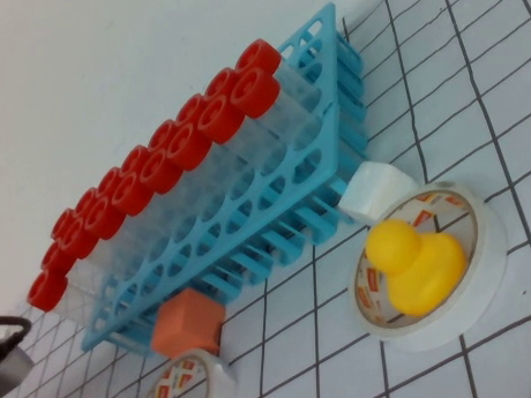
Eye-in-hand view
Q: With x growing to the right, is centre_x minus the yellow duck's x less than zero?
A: yes
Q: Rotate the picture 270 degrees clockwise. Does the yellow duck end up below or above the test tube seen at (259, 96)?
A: above
